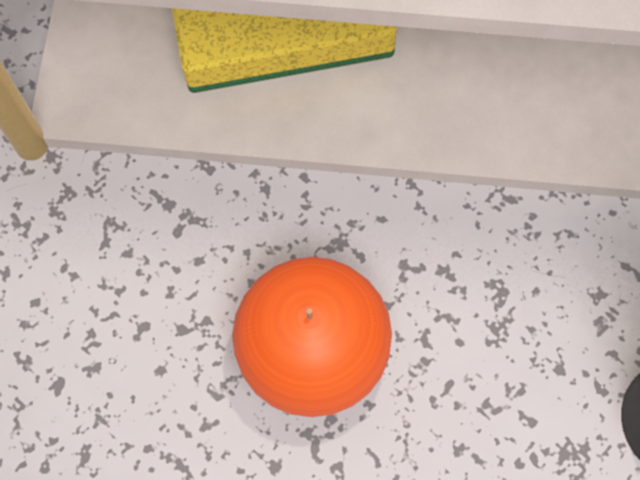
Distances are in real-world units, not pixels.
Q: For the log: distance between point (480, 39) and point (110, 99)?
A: Roughly 19.9 centimetres in a straight line.
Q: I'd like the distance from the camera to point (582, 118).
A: 60.8 centimetres.
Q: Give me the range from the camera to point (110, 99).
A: I'd estimate 61.8 centimetres.
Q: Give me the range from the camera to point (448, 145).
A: I'd estimate 60.5 centimetres.
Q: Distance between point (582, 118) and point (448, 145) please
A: I'd say 7.1 centimetres.
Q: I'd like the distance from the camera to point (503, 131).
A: Around 60.7 centimetres.
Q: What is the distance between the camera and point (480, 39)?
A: Its depth is about 62.5 centimetres.
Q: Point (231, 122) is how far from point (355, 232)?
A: The distance is about 8.7 centimetres.
